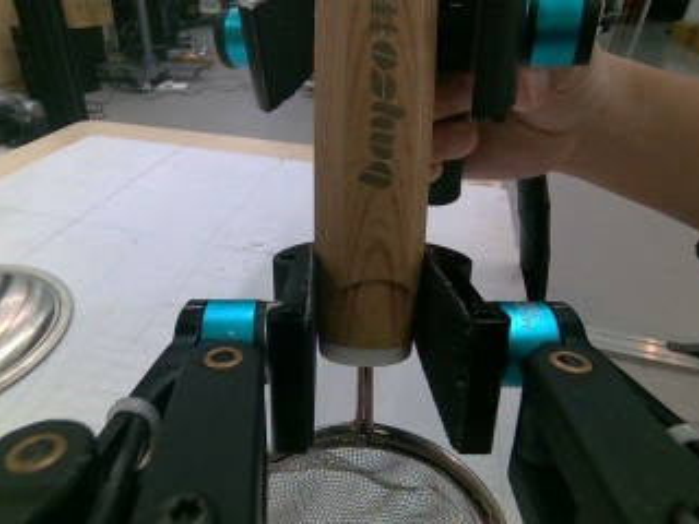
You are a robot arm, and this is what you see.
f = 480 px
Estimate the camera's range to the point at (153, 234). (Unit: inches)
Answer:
15.3 inches
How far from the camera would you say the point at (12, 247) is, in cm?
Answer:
35.8 centimetres
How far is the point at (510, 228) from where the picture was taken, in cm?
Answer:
44.1 centimetres
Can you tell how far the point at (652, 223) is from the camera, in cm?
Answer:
173.0 centimetres
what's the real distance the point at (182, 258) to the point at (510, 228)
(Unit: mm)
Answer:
288 millimetres
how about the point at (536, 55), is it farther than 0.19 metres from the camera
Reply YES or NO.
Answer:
NO
